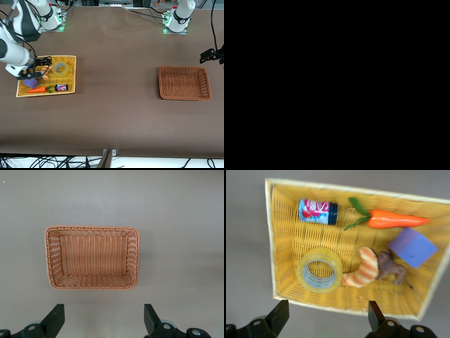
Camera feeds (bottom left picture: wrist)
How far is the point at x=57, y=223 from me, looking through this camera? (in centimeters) about 53.1 centimeters
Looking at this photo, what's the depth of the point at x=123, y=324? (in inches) about 25.4 inches
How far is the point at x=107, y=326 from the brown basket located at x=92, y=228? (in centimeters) about 46.2 centimeters
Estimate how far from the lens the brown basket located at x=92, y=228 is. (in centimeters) about 48.5 centimeters
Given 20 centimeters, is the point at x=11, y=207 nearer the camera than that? no
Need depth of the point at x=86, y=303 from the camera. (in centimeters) about 61.0 centimeters
